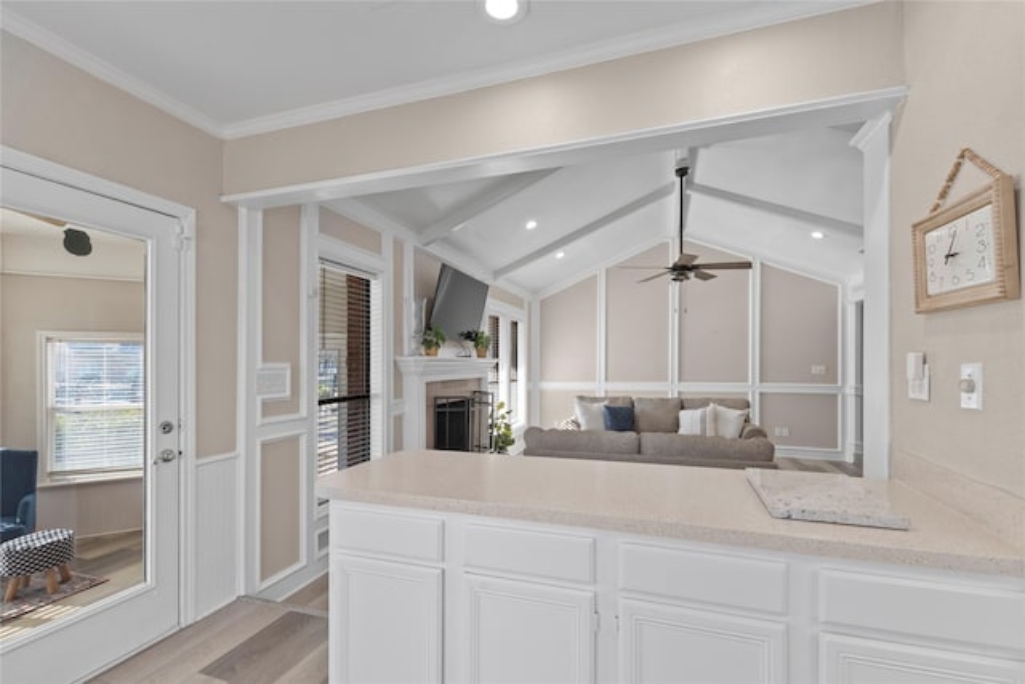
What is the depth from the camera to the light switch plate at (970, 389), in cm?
129.3
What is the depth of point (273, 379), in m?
2.844
